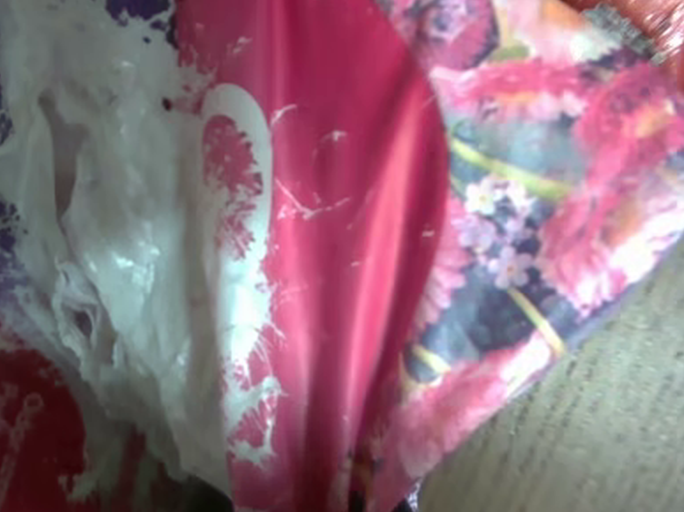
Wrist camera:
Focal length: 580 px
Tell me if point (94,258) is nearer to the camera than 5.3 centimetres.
nope
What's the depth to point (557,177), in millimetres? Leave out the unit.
95
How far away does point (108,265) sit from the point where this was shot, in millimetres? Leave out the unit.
99
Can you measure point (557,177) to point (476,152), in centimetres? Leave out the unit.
1.4
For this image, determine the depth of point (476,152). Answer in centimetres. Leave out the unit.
9.3
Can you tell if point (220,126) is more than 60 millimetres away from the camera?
yep
